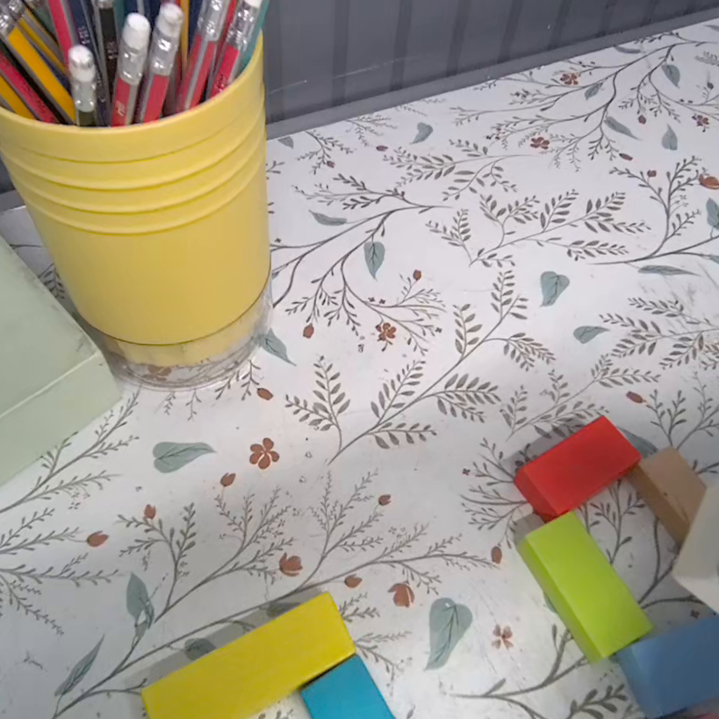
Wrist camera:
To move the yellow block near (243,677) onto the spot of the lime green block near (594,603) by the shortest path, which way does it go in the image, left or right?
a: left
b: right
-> b
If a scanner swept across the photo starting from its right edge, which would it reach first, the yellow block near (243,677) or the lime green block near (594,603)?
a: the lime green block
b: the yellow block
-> a
